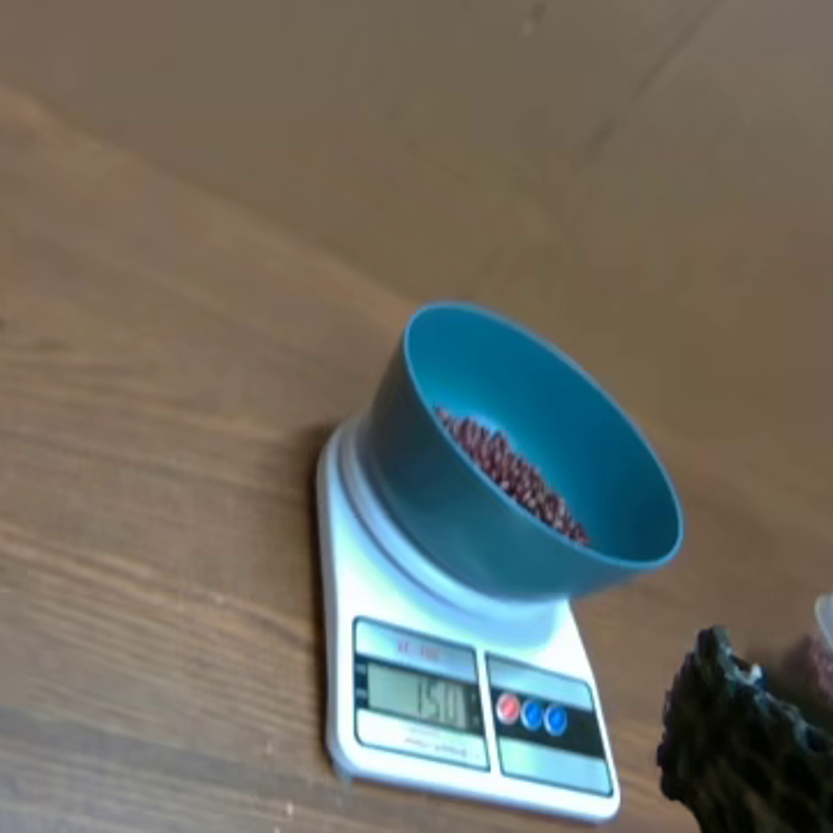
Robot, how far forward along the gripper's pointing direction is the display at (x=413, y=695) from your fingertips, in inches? Still 6.4 in.
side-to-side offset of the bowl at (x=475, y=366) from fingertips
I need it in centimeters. 8.5 cm to the right.
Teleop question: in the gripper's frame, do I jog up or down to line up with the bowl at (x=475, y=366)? For pointing at the bowl at (x=475, y=366), the required vertical shift in the tool frame is down.
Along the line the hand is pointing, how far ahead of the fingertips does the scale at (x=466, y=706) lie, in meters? 0.169 m from the fingertips.
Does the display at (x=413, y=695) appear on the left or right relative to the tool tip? Right!
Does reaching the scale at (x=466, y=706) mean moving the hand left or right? My answer: right.
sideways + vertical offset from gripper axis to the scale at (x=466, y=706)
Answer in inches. The sideways and vertical offset from the gripper's axis to the scale at (x=466, y=706) is 2.4 in to the right and 7.3 in down.
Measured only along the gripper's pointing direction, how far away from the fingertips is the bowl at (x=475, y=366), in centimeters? 33.3 cm or so.
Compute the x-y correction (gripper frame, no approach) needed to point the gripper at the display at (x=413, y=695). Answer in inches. It's 1.4 in to the right and 6.8 in down in the gripper's frame.
